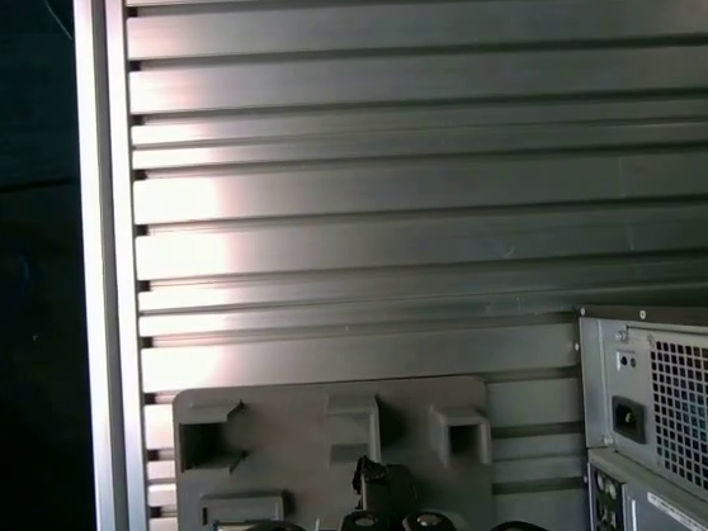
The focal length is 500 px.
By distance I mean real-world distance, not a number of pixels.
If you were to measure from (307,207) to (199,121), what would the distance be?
0.328 ft

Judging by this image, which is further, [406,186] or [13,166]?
[13,166]

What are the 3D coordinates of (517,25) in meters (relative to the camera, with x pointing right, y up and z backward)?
(0.120, 0.176, -0.373)

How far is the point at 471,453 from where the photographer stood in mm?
333

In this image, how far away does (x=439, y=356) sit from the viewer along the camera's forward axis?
35.4 centimetres

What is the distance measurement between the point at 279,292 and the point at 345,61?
0.174 meters

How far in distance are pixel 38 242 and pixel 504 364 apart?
1224 millimetres

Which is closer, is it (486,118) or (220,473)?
(220,473)

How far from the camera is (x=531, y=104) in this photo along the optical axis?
0.369m

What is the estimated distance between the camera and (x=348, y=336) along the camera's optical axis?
1.163 ft

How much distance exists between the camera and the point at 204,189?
1.184 ft

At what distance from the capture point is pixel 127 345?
352 millimetres

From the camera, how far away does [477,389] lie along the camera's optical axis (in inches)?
13.72

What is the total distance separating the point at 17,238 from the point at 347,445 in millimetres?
1201

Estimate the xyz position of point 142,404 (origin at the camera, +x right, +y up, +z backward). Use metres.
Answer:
(-0.150, -0.099, -0.351)

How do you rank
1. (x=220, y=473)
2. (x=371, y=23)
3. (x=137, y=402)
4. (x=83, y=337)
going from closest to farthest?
(x=220, y=473) → (x=137, y=402) → (x=371, y=23) → (x=83, y=337)

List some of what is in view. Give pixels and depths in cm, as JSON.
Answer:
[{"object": "case", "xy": [693, 408], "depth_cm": 25.6}]

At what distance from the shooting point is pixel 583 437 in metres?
0.352
